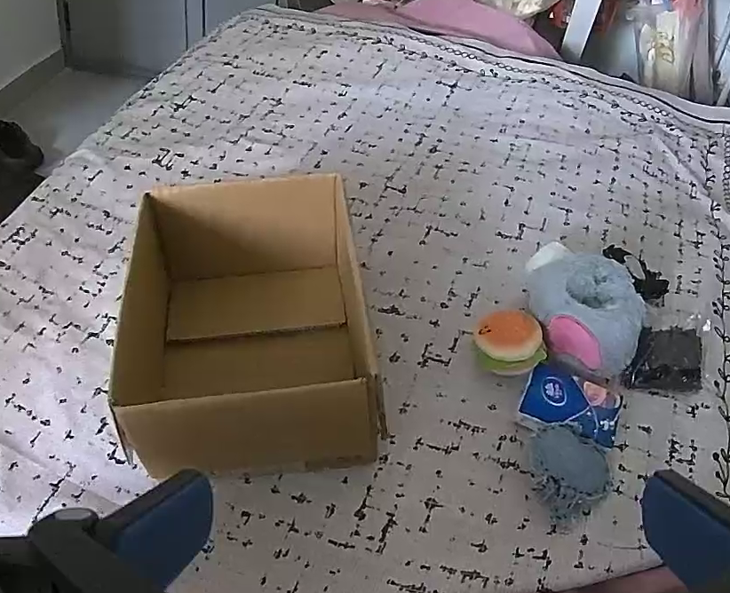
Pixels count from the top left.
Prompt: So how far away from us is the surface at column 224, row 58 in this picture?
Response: approx. 0.824 metres

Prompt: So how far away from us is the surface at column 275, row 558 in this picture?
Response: approx. 0.383 metres

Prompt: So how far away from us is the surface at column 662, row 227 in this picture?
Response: approx. 0.628 metres

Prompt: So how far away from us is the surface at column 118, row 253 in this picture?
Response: approx. 0.570 metres

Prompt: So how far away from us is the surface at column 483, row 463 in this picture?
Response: approx. 0.424 metres

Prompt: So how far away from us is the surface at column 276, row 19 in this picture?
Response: approx. 0.922 metres

